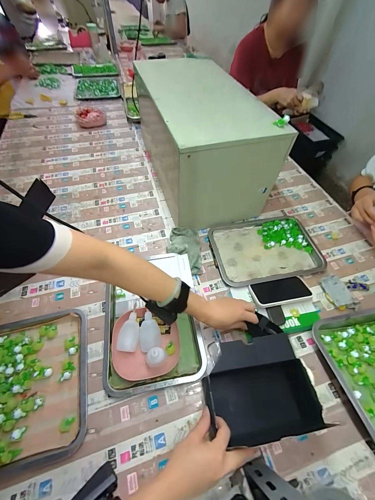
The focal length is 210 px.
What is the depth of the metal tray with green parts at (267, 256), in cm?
62.1
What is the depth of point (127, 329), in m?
0.450
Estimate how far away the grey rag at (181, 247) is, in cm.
60.1
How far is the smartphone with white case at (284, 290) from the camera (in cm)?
53.2
